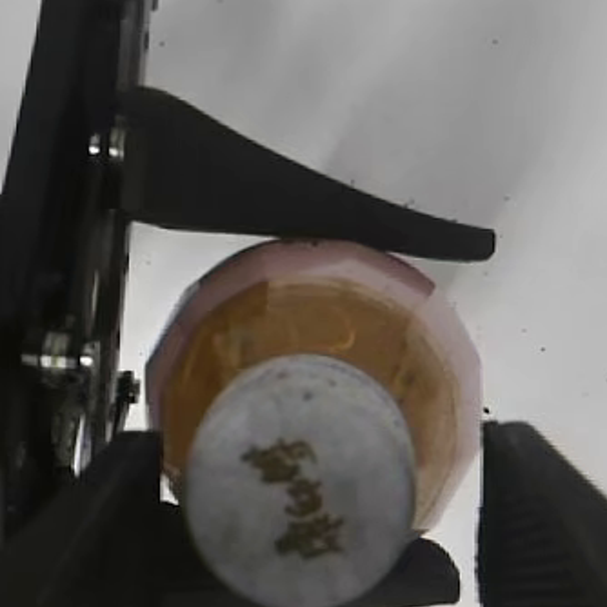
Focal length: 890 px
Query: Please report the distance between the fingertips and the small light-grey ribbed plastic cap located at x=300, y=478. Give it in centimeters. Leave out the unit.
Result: 1.6
